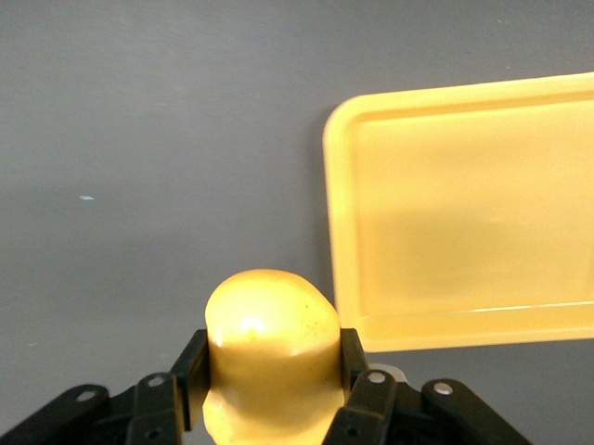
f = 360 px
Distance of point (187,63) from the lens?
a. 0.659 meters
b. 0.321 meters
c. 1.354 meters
b. 0.321 meters
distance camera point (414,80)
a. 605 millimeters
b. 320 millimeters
b. 320 millimeters
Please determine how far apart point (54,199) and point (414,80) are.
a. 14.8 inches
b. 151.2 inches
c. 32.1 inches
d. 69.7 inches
a. 14.8 inches
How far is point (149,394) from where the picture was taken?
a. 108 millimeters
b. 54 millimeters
a. 108 millimeters
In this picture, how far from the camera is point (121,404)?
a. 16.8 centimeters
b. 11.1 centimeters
b. 11.1 centimeters
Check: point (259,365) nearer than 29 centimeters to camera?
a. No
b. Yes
b. Yes
